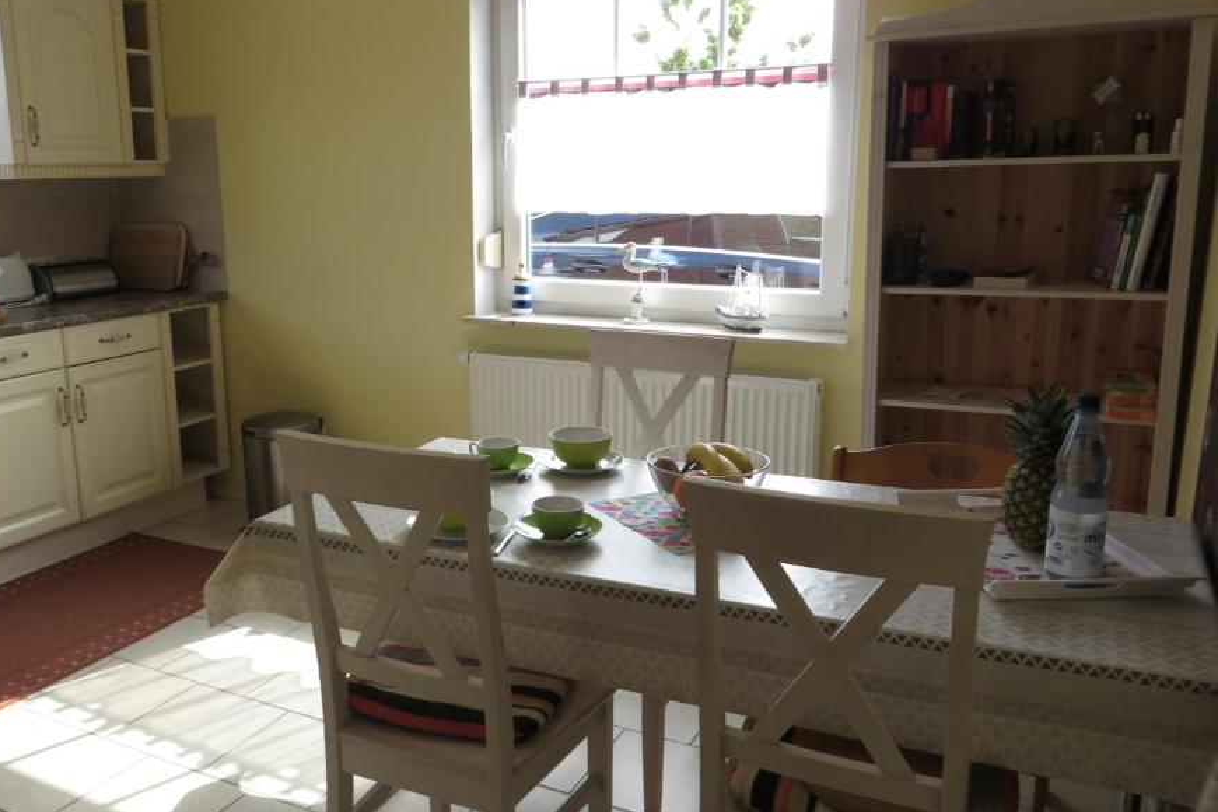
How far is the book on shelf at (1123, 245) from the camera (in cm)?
262.7
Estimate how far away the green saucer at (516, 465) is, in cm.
228.5
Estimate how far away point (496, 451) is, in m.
2.30
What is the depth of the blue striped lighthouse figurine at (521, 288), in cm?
387.1
